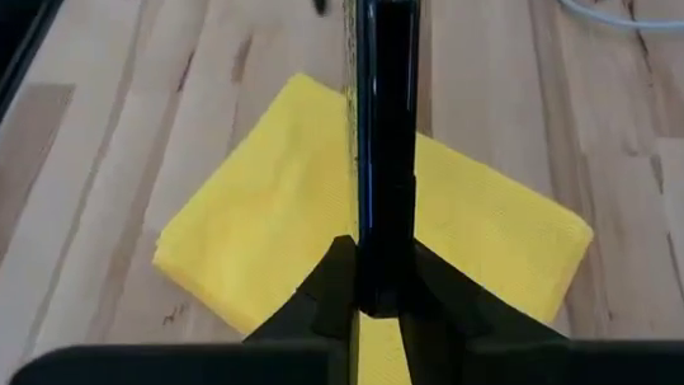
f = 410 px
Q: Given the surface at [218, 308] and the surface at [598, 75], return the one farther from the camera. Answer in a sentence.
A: In this photo, of the surface at [218, 308] and the surface at [598, 75], the more distant one is the surface at [598, 75].
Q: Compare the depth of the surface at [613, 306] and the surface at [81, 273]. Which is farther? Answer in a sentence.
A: Ranking the surface at [613, 306] and the surface at [81, 273] by depth, the farther comes out as the surface at [81, 273].
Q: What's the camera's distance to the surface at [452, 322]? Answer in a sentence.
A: From the lens, the surface at [452, 322] is about 2.5 inches away.
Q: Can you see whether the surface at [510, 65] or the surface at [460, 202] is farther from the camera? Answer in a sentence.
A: Of the surface at [510, 65] and the surface at [460, 202], the more distant from the viewpoint is the surface at [510, 65].
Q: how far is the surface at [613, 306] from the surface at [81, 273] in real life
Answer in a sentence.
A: In the real scene, the surface at [81, 273] and the surface at [613, 306] are separated by 11.8 inches, point to point.
